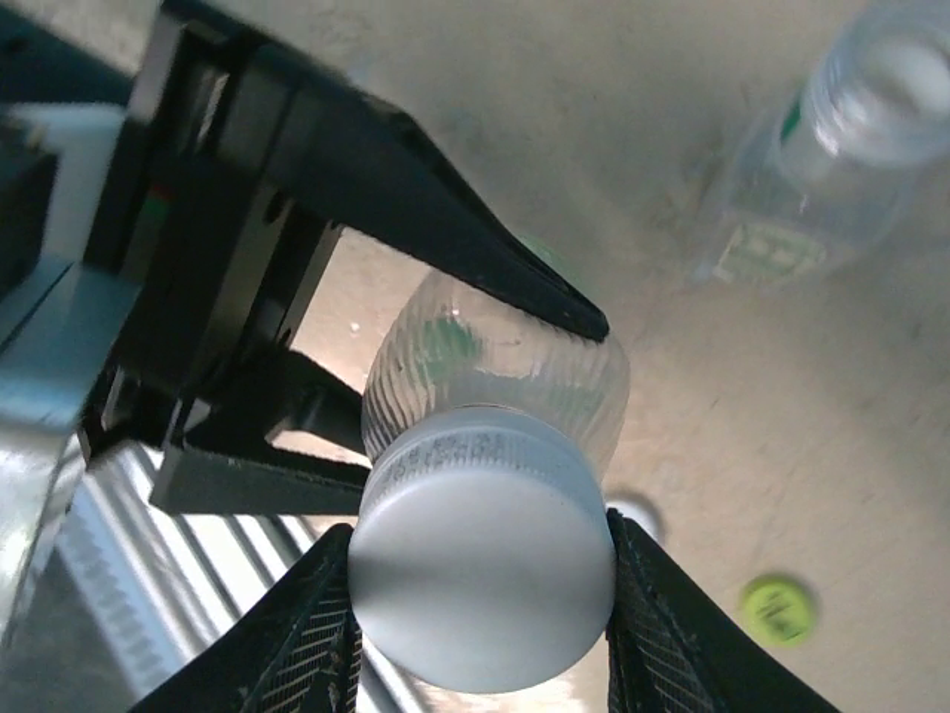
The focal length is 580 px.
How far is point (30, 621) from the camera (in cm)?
37.2
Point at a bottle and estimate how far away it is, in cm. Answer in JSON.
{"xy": [817, 186], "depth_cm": 18.0}
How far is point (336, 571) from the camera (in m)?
0.08
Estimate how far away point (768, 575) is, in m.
0.28
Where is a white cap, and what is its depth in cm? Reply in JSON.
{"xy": [483, 548], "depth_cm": 7.9}
